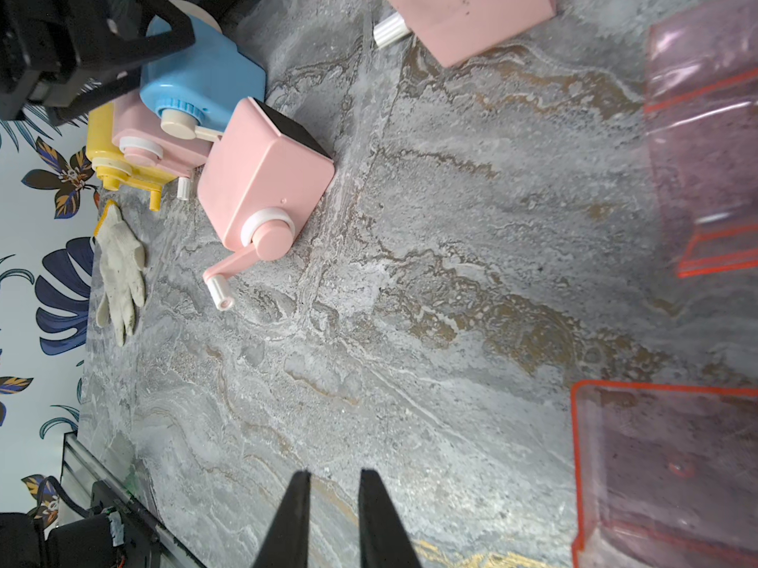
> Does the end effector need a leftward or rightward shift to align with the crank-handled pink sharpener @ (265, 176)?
left
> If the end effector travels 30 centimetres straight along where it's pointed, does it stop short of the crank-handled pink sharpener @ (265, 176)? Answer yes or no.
no
